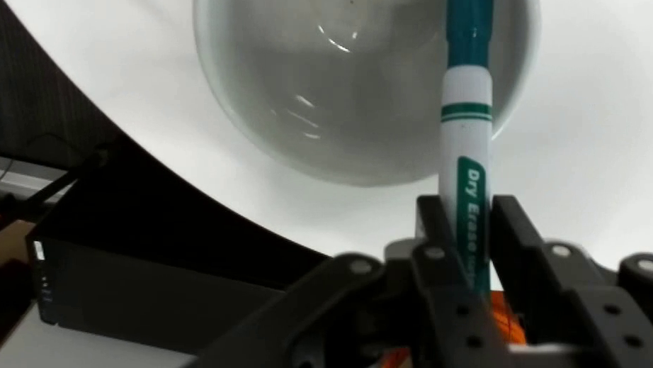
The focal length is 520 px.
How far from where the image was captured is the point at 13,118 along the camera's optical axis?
1301 mm

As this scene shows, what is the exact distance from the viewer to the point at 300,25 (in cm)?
25.8

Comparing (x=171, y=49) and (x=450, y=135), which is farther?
(x=171, y=49)

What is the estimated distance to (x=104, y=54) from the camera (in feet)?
0.997

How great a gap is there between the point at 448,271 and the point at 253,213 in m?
0.254

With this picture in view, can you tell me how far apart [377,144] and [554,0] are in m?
0.117

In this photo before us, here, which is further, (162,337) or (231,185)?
(162,337)

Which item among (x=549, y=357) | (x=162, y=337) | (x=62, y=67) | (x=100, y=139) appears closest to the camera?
(x=549, y=357)

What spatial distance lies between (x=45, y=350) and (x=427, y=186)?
34.63 inches

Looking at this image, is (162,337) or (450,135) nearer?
(450,135)

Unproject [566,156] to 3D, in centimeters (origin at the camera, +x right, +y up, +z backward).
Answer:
(14.3, 1.6, -29.9)

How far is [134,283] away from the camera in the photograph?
86.1 centimetres

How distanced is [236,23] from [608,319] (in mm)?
171

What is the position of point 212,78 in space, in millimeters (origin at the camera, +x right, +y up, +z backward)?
(-42, 39, -195)

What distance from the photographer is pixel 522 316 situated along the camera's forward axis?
0.453 feet

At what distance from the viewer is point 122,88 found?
0.316 metres

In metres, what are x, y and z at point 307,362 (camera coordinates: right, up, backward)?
(-0.003, -0.034, -0.100)

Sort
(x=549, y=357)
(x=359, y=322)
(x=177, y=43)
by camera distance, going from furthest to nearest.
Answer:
(x=177, y=43) → (x=359, y=322) → (x=549, y=357)

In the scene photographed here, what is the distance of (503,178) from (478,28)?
0.166m

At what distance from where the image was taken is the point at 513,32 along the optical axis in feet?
0.582

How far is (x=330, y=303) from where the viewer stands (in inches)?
4.21

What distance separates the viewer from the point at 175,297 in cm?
86.6

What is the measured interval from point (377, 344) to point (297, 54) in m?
0.172
